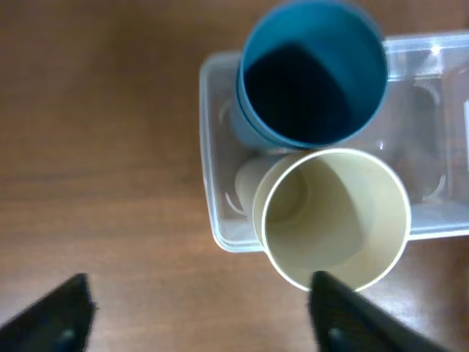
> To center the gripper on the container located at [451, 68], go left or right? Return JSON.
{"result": "right"}
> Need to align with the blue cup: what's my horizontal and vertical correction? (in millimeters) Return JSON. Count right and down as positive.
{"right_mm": 88, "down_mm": -34}
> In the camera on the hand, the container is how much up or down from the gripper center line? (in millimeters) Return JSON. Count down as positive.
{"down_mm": -24}
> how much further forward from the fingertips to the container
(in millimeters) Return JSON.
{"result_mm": 314}
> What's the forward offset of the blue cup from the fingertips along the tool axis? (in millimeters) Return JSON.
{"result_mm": 194}
